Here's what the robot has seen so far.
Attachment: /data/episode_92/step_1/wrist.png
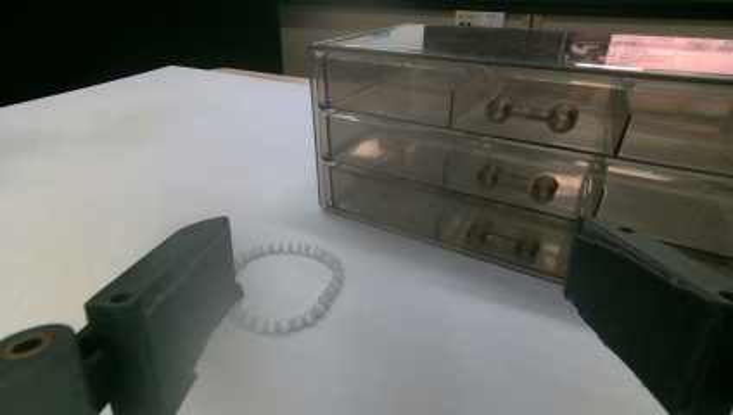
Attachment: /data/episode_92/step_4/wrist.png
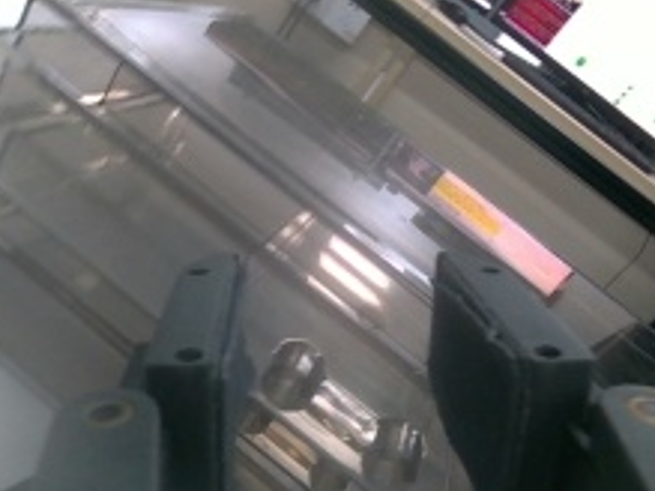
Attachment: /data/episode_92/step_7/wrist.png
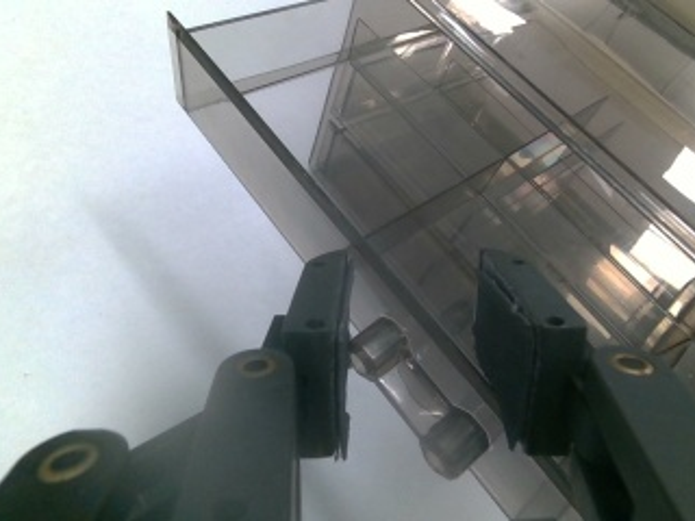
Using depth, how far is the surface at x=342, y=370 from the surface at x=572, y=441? Approximately 3.9 cm.
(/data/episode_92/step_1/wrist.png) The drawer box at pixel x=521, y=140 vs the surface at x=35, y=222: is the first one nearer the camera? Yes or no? Yes.
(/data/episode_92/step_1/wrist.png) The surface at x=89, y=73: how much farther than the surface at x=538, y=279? Approximately 69.3 cm.
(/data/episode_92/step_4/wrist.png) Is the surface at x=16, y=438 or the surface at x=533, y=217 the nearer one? The surface at x=16, y=438.
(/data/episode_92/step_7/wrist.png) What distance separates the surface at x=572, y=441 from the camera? Approximately 7.3 cm.
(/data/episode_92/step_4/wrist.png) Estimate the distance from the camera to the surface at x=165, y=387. Approximately 7.3 cm.
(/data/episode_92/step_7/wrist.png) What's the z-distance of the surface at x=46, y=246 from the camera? Approximately 18.7 cm.
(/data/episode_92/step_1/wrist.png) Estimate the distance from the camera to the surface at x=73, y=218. Approximately 25.0 cm.
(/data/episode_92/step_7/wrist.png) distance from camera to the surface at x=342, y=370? Approximately 7.8 cm.
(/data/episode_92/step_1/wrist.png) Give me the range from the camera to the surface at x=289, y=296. Approximately 18.9 cm.
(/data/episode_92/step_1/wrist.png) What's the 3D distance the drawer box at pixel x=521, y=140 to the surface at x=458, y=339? Approximately 9.2 cm.
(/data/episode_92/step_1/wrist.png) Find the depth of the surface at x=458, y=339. Approximately 16.5 cm.
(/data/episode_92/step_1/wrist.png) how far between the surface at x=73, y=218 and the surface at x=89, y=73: Approximately 85.3 cm.
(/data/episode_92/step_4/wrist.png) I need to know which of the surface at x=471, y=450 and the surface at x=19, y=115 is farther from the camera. The surface at x=19, y=115.
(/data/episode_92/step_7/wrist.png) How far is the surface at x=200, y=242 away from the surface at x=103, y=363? Approximately 6.1 cm.
